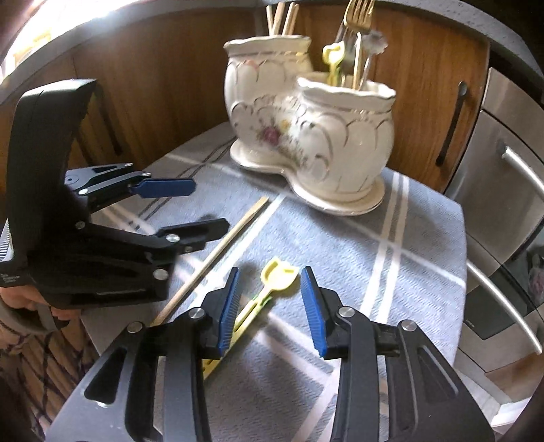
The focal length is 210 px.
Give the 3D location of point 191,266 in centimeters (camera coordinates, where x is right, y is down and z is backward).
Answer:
(-6.6, 3.7, -16.7)

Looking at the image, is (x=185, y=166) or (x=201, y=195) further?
(x=185, y=166)

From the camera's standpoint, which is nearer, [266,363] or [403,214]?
[266,363]

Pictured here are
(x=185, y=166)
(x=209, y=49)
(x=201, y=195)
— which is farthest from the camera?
(x=209, y=49)

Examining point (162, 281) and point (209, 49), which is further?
point (209, 49)

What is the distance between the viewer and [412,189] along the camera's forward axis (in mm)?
218

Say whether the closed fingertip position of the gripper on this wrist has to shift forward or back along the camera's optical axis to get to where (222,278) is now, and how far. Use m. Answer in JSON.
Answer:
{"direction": "forward", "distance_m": 0.031}

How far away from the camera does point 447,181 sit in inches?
10.25

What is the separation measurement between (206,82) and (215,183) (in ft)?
0.972

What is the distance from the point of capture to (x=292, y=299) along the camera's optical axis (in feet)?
0.482

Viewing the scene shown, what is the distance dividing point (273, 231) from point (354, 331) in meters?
0.134

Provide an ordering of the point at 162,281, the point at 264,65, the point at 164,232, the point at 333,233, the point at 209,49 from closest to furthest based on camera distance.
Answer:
1. the point at 162,281
2. the point at 164,232
3. the point at 264,65
4. the point at 333,233
5. the point at 209,49

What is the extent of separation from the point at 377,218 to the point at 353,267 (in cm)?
6.6

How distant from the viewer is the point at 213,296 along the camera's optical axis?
0.291 ft

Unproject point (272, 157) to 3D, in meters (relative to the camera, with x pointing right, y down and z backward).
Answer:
(0.003, -0.068, -0.211)

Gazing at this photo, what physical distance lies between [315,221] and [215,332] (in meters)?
0.150

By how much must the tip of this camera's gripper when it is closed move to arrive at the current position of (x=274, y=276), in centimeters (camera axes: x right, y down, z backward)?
(0.3, 0.4, -2.8)

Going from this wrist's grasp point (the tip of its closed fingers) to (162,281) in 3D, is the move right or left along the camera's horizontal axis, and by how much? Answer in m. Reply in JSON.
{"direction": "left", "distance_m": 0.058}

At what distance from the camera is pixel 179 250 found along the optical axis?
12.0 centimetres

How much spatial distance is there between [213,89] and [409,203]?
441 millimetres

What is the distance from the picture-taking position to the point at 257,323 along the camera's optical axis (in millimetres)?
135

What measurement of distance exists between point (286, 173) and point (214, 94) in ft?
1.109

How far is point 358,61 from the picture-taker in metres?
0.132

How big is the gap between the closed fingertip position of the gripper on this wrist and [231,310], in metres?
0.049

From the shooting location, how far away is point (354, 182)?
0.513 ft

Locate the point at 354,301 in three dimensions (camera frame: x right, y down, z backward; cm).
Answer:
(6.4, 5.9, -14.2)

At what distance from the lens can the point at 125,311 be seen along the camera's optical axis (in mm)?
136
